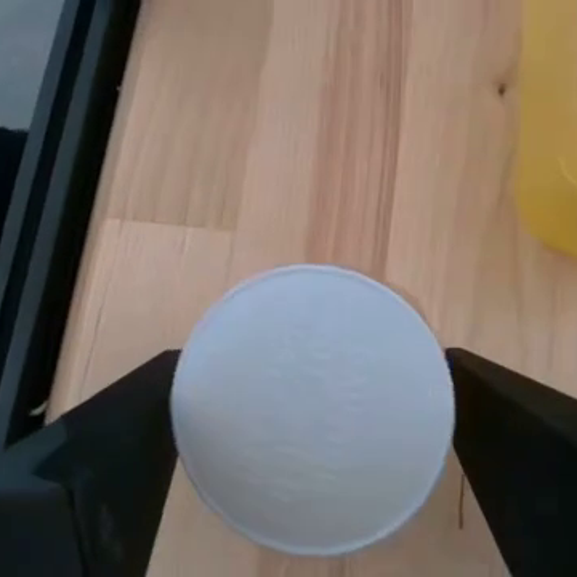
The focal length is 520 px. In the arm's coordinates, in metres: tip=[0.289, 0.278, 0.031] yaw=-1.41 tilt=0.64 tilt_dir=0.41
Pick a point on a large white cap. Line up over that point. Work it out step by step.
Large white cap: at (314, 411)
Spot straight below the gripper: (321, 374)
Offset right in the image: about 0.003 m
Offset up in the image: about -0.009 m
Image right, in the arm's axes = (cos(yaw), sin(yaw)) = (cos(-1.41), sin(-1.41)) = (0.160, -0.987)
Image up, in the arm's axes = (-sin(yaw), cos(yaw)) = (0.987, 0.160)
Move = offset right * image right + offset up * image up = 0.003 * (0.160, -0.987) + (-0.009) * (0.987, 0.160) = (-0.008, -0.004) m
Goal = tip + move = (0.289, 0.278) + (-0.008, -0.004) = (0.281, 0.274) m
Length of the move = sqrt((-0.008)^2 + (-0.004)^2) = 0.009 m
Lined up before moving (within 0.02 m)? 0.009 < 0.02, so yes
